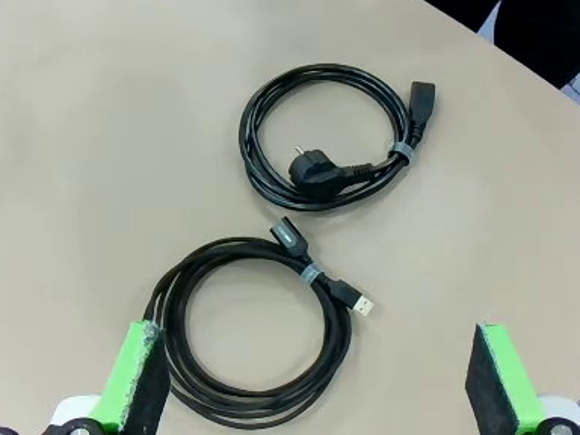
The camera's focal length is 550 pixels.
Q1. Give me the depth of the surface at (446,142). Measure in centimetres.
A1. Somewhere near 47.8 centimetres.

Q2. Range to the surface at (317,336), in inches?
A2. Its depth is about 16.6 inches.

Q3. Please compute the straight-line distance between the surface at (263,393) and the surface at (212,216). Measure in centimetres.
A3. approx 15.7 centimetres

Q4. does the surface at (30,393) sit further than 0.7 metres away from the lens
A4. no

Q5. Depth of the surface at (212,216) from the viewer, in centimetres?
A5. It's about 47.0 centimetres away.

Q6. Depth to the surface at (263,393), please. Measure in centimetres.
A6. About 40.2 centimetres.

